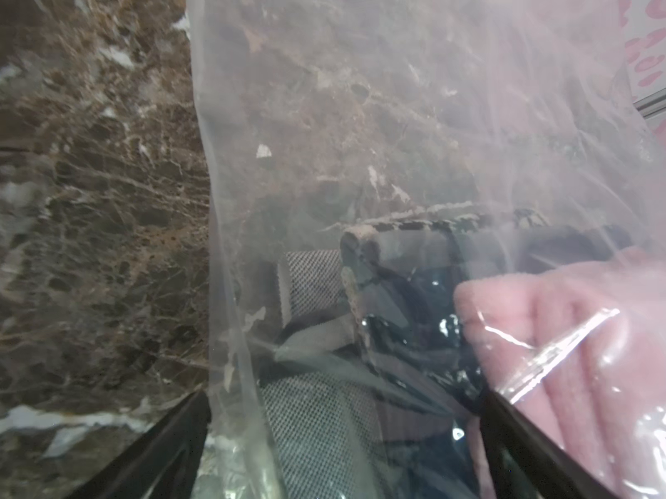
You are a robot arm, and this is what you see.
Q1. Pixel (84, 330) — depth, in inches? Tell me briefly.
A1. Depth: 4.9 in.

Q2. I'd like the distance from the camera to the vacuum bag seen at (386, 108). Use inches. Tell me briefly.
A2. 9.4 in or so.

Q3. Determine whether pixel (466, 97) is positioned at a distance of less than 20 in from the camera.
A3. Yes.

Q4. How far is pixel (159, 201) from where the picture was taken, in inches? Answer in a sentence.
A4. Its depth is about 5.8 in.

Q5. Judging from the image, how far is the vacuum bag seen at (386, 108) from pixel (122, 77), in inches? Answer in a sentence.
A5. I get 7.1 in.

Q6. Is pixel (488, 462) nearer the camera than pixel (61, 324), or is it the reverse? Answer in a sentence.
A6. That would be pixel (488, 462).

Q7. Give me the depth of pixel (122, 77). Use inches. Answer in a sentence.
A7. The camera is 5.9 in from pixel (122, 77).

